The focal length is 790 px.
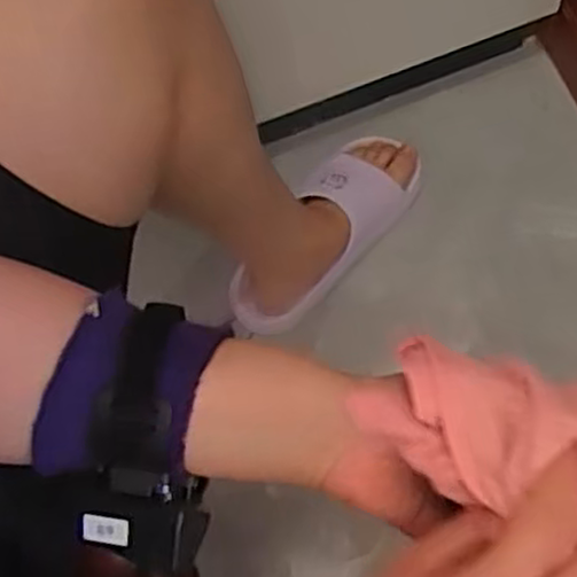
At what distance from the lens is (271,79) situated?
0.712 meters

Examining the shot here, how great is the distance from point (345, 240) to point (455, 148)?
6.70 inches

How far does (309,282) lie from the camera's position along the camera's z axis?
2.550 ft

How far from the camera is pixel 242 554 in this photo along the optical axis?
0.757 metres

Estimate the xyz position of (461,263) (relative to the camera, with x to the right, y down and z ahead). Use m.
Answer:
(0.187, -0.029, 0.820)

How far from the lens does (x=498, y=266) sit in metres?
0.813

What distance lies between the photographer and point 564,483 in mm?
336

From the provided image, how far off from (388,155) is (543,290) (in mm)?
217

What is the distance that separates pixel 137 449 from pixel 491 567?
0.551 ft

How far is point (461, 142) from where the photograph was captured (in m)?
0.828

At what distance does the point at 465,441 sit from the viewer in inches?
13.89

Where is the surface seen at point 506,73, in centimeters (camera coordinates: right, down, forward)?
(24.6, -24.2, 84.2)

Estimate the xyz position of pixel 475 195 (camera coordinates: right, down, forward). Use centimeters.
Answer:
(20.1, -10.0, 81.3)

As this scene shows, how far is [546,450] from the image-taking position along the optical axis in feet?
1.111

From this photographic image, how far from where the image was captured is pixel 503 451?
348 millimetres
